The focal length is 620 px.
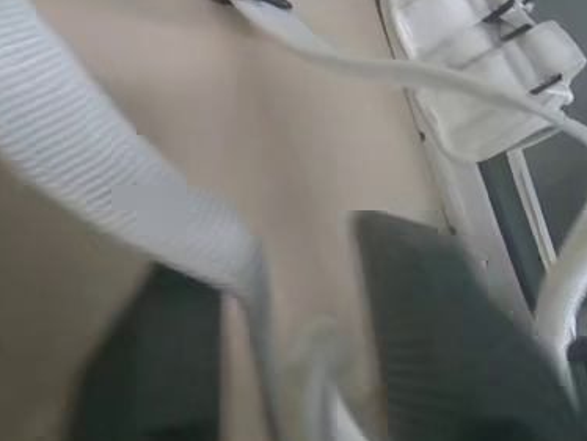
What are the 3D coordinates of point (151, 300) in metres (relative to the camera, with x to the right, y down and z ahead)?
(-0.016, 0.009, 0.070)

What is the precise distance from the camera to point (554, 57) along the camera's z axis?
314mm

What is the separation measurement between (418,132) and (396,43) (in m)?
0.05

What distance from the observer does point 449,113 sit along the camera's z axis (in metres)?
0.32

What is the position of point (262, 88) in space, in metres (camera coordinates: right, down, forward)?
(-0.009, -0.038, 0.175)

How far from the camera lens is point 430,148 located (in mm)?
323

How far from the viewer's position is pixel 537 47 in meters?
0.31

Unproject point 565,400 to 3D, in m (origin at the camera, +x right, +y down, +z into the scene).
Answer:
(0.029, 0.019, 0.067)

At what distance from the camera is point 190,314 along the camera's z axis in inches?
2.77

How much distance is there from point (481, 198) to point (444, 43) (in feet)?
0.27

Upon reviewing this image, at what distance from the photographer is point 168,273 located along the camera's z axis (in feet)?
0.23

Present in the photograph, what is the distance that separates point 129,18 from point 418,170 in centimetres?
19.8

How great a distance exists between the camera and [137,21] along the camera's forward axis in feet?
0.44

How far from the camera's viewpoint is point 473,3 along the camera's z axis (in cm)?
32.0

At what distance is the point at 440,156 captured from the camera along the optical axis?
0.32 m

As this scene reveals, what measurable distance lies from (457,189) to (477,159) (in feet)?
0.06
